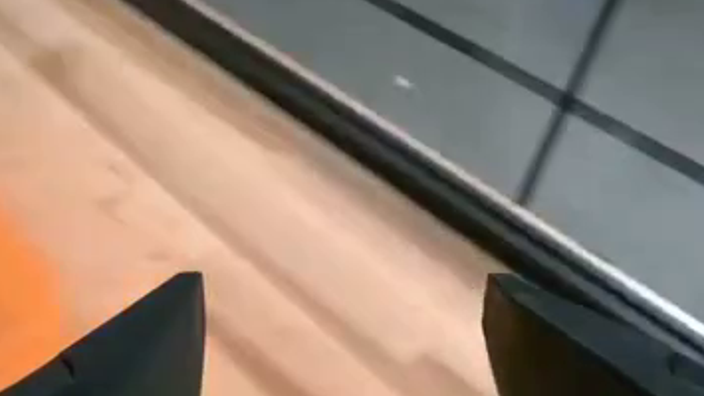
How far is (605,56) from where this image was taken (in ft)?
6.385

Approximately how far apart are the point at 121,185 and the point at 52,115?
79 millimetres

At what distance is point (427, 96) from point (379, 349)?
58.91 inches

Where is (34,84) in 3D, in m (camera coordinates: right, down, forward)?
(-0.212, -0.076, 0.408)

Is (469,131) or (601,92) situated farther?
(601,92)

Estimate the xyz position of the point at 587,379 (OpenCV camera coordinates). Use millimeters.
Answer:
(27, 21, 78)

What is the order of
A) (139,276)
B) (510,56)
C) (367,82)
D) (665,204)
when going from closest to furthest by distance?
(139,276) → (665,204) → (367,82) → (510,56)

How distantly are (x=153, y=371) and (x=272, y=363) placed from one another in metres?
0.231

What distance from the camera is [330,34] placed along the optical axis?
189.6 centimetres

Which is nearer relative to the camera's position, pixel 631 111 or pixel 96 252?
pixel 96 252

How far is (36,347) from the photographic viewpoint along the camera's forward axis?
288mm

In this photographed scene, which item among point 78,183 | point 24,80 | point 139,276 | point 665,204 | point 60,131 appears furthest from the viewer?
point 665,204

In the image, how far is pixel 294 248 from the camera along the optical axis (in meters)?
0.343

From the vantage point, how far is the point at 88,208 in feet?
1.134

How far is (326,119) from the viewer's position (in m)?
0.396

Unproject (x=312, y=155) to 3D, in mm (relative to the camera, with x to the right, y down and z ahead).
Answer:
(-25, -26, 391)

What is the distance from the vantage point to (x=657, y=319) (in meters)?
0.325

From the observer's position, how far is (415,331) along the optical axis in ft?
1.046

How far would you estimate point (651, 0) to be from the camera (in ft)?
7.104

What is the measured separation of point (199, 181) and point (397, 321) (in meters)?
0.140

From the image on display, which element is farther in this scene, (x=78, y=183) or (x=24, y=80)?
(x=24, y=80)

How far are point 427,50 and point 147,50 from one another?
4.999 feet

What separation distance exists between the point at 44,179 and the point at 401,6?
179.2cm
